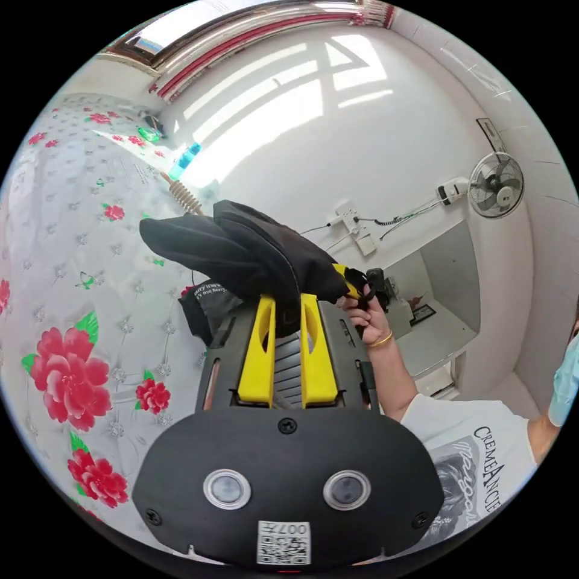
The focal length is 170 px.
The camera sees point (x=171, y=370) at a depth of 41.2cm.
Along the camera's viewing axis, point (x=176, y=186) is 64.6cm out.
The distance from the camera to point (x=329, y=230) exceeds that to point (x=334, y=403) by 83.0cm.
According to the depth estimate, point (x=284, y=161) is 74.1cm from the camera.
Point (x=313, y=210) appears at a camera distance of 84.8cm.
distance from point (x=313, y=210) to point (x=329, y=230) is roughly 13.6cm
